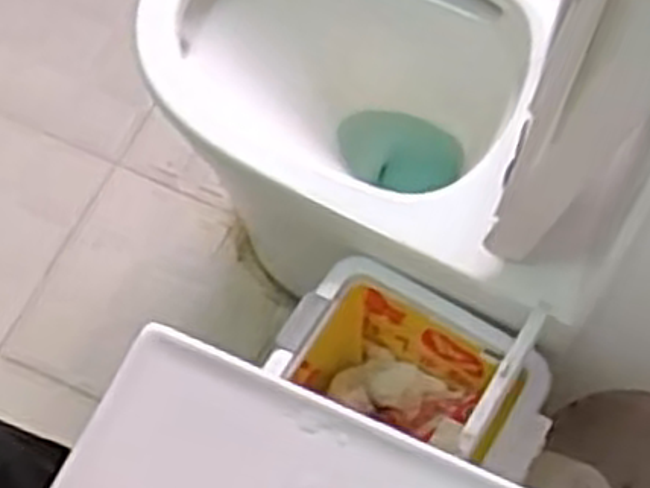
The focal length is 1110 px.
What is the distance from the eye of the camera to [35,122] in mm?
1616

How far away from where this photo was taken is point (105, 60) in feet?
5.406

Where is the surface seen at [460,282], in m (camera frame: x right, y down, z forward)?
(0.131, 0.037, 1.066)

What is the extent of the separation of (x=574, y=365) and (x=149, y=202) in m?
0.718

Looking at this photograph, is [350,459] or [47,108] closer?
[350,459]

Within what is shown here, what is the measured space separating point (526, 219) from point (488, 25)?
1.127 ft

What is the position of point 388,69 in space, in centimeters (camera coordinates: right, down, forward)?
(7.6, -20.8, 134.0)

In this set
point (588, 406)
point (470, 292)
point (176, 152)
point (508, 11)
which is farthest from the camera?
point (176, 152)

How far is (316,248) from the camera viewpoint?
146.8 cm

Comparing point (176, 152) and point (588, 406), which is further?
point (176, 152)

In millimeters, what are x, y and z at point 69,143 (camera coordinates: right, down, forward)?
(-356, -139, 1601)

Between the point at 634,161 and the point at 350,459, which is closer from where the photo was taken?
the point at 350,459

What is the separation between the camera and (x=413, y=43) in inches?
51.65

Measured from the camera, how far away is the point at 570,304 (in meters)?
1.005

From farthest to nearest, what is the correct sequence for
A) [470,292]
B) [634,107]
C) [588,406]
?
[588,406]
[470,292]
[634,107]

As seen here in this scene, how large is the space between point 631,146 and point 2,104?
1.017m

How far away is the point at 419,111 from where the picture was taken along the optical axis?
1.351 metres

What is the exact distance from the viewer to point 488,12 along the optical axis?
4.092ft

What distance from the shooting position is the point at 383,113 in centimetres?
136.9

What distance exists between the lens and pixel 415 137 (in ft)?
4.477

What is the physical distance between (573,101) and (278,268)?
62.2 centimetres

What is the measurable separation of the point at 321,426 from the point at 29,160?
3.729 feet

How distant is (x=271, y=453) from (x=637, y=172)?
49.0 cm
